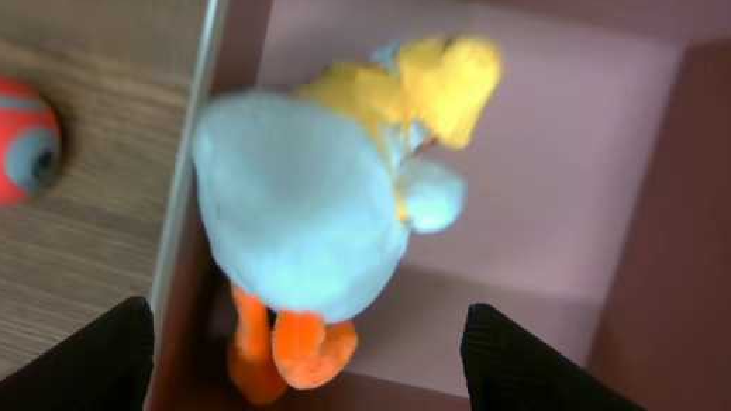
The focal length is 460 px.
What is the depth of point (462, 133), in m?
0.171
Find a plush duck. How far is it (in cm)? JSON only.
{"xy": [320, 190], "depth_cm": 13.2}
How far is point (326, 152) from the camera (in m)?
0.136
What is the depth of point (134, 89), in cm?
21.8
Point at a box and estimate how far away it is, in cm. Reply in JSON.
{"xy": [602, 239], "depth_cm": 21.6}
